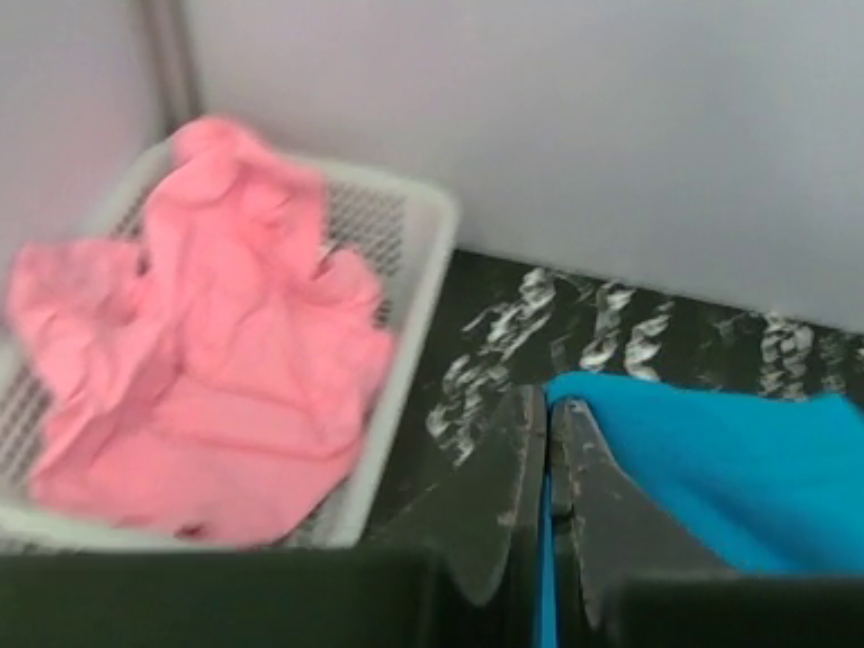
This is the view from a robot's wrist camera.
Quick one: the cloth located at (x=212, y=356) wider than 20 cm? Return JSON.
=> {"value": true}
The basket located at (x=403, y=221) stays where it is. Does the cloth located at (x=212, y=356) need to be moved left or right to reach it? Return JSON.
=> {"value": "right"}
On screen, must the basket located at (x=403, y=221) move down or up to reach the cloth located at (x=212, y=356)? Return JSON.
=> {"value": "down"}
